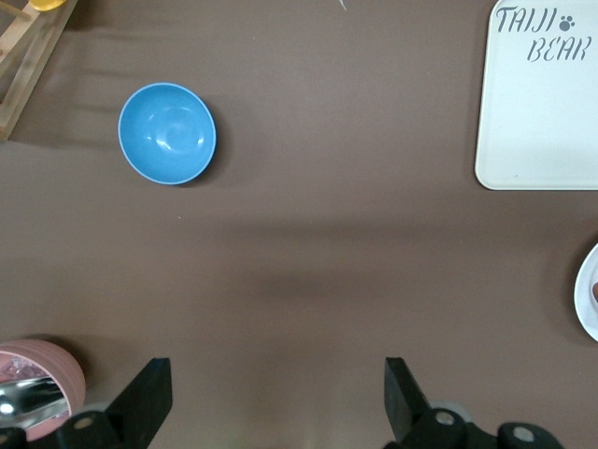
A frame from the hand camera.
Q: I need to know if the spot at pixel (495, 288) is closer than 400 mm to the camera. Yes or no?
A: no
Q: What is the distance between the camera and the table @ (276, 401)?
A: 627 mm or so.
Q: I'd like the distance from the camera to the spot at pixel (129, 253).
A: It's about 579 mm away.
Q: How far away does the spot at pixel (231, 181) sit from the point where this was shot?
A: About 549 mm from the camera.
